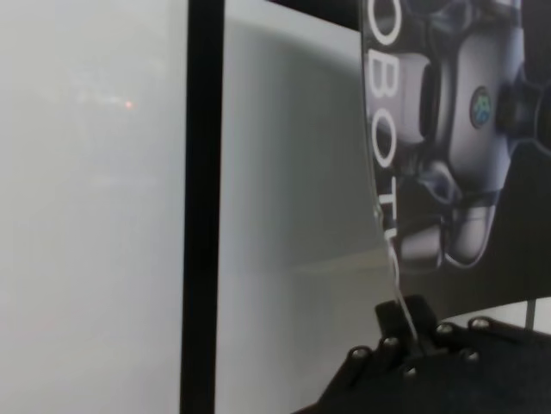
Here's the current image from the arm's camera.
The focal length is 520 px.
The surface at (101,285) lies at roughly 18.0 centimeters from the camera.
Looking through the camera, the surface at (302,105) is about 22.8 centimeters away.
As the crow flies, the surface at (328,183) to the surface at (16,179) is 13.4 centimeters.
Taking the surface at (59,95) as the reference, the surface at (328,183) is farther away by 8.3 centimeters.
The photo places the surface at (363,253) at a depth of 26.7 centimeters.
